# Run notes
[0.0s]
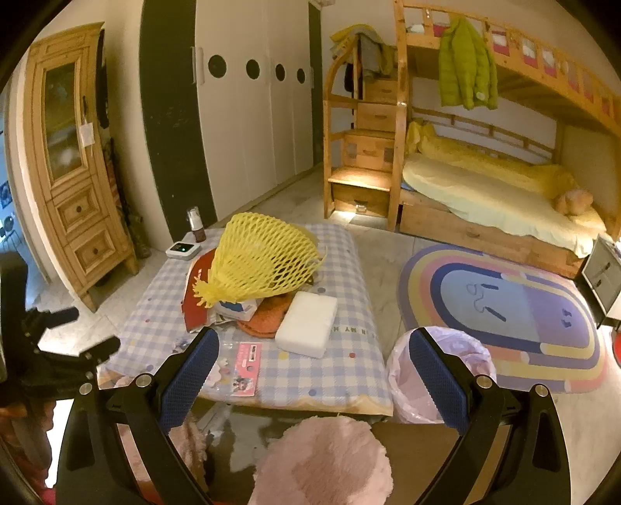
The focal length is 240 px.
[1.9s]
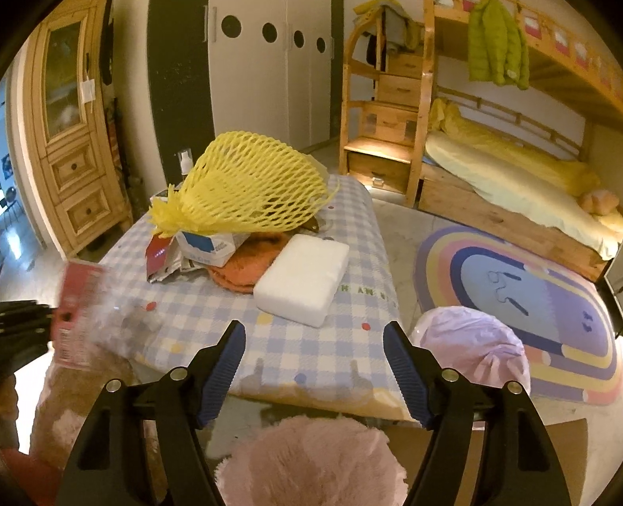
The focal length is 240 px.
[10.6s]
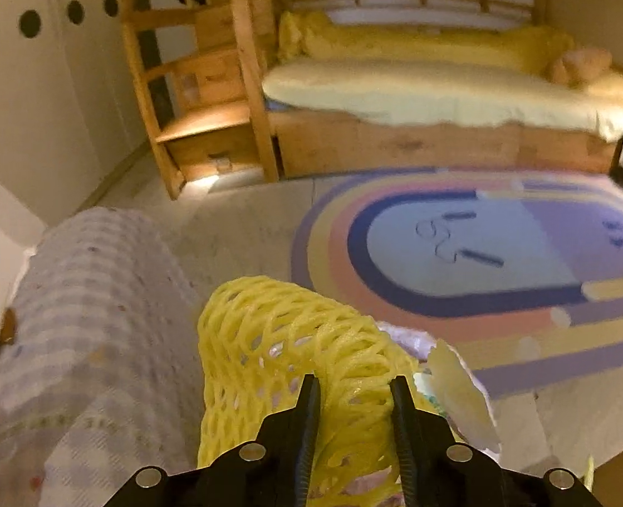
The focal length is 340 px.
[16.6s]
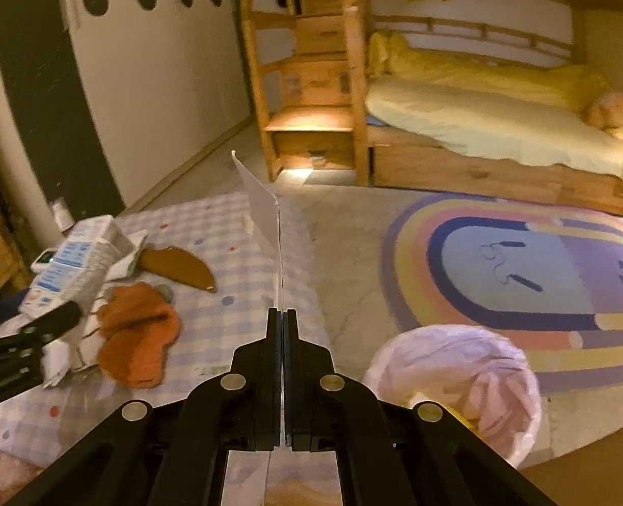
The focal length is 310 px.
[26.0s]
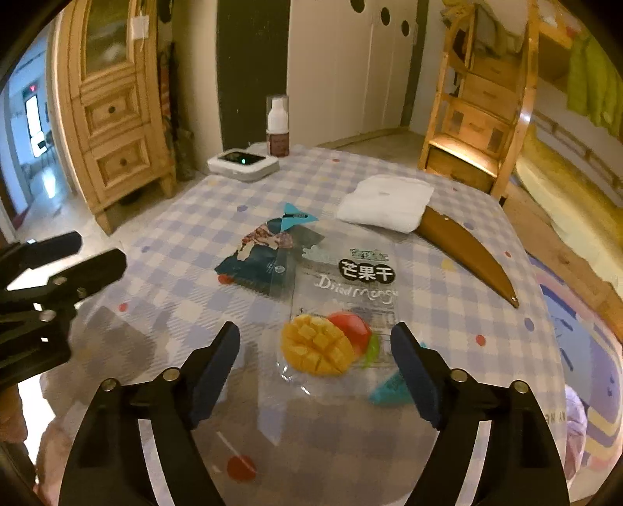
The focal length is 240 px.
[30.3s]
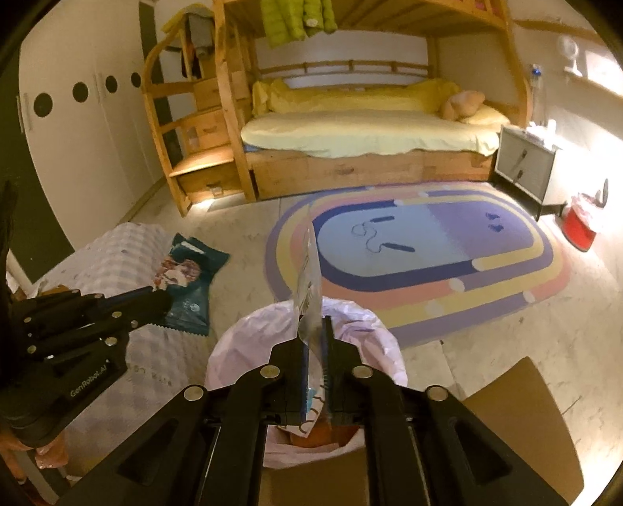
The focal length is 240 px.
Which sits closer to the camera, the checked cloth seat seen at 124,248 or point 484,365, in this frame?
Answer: The checked cloth seat seen at 124,248.
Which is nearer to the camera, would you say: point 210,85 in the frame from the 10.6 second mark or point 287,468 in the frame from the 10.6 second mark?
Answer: Point 287,468 in the frame from the 10.6 second mark.
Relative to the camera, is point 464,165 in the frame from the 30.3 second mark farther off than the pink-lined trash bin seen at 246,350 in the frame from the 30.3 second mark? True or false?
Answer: True.
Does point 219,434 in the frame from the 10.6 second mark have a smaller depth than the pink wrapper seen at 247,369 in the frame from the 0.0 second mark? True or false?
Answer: True.
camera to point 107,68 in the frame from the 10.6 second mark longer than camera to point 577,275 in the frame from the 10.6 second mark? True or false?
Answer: True.
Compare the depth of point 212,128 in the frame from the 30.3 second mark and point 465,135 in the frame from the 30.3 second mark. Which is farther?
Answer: Point 212,128 in the frame from the 30.3 second mark.
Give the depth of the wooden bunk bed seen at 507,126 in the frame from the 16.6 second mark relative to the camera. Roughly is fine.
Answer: 41 inches.
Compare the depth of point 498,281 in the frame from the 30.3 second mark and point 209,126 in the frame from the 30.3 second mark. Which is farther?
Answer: Point 209,126 in the frame from the 30.3 second mark.
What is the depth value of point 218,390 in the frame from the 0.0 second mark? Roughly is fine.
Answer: 10 inches.
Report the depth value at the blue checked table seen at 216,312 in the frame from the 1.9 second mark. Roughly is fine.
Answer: 9 inches.
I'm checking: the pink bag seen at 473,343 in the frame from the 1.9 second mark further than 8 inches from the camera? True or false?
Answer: True.
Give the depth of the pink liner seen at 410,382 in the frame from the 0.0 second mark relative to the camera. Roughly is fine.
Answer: 21 inches.
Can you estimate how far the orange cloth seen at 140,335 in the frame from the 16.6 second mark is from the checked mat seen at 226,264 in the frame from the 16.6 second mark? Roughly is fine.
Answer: 6 inches.
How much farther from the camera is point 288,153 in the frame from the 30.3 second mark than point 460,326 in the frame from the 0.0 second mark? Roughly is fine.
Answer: 12 inches.
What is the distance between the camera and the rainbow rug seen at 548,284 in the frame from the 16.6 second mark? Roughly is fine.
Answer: 32 inches.
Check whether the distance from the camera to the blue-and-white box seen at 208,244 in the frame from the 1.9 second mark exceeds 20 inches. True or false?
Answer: False.
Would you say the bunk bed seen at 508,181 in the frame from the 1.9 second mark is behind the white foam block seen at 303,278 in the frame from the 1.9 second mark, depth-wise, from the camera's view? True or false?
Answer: True.
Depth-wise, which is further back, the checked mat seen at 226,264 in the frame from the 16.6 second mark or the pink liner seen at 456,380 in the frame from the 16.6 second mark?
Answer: The pink liner.
